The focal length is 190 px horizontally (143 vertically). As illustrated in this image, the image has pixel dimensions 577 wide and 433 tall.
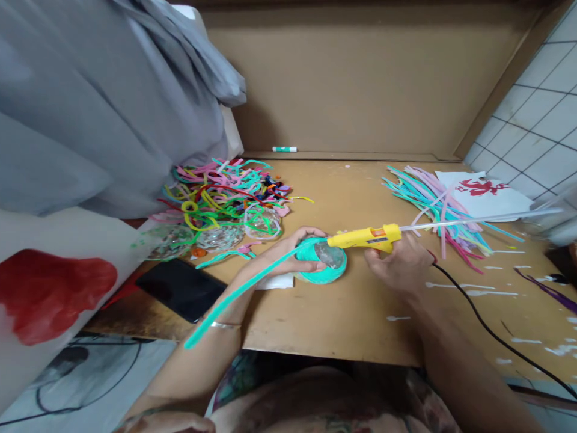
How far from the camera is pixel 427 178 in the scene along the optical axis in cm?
50.9

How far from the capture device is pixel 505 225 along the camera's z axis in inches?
14.98

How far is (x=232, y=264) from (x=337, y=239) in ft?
0.812

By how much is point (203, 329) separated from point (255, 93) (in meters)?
0.905

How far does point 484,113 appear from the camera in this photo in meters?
0.523

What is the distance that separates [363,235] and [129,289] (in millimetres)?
439

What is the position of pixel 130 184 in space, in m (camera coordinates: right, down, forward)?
(-0.260, -0.069, 0.350)

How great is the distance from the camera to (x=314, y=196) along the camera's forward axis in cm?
54.3

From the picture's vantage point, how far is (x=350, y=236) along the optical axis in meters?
0.260

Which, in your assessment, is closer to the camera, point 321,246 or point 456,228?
point 321,246

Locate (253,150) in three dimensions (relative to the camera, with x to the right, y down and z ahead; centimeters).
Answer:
(-13.6, -35.1, 78.2)

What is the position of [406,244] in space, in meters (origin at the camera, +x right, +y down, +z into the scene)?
(0.159, 0.051, 0.235)

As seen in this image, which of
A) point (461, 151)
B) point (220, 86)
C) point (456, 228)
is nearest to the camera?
point (456, 228)

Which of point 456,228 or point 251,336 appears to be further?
point 456,228

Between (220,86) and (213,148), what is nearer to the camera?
(220,86)

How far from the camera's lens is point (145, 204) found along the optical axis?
1.316ft

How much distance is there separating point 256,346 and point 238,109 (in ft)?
3.005

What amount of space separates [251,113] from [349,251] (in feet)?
2.459

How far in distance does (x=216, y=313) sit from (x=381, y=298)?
0.942 feet

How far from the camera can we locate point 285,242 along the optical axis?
306 millimetres

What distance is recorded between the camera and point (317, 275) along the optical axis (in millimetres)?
284

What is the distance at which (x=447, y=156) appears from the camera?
63.7cm

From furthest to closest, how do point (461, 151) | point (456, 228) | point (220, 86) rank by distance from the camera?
1. point (461, 151)
2. point (220, 86)
3. point (456, 228)
